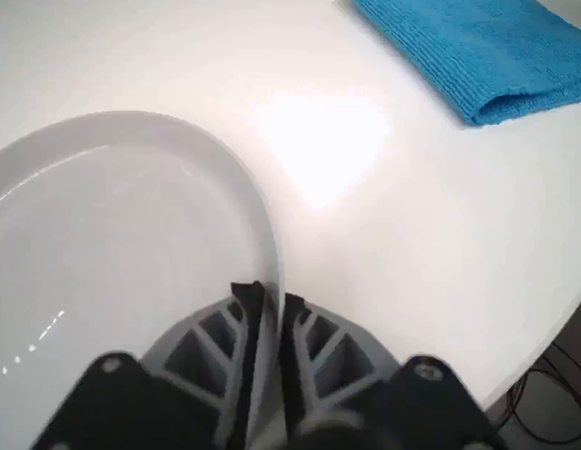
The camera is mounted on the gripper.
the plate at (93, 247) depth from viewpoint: 152 millimetres
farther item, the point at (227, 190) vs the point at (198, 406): the point at (227, 190)
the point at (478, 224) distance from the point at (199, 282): 110 millimetres
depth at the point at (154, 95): 196 millimetres
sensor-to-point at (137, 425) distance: 59 millimetres
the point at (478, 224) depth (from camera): 133 millimetres
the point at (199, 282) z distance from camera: 138 millimetres
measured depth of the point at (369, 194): 145 millimetres
